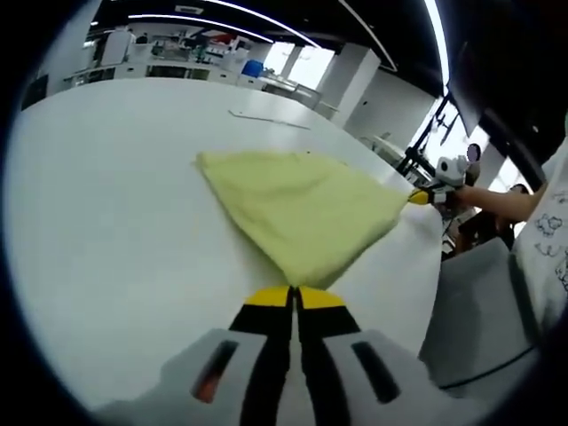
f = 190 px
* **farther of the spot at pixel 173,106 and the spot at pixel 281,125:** spot at pixel 281,125
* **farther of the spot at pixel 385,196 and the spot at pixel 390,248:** spot at pixel 385,196
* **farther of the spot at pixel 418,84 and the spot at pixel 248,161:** spot at pixel 418,84
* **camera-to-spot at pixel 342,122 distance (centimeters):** 428.8
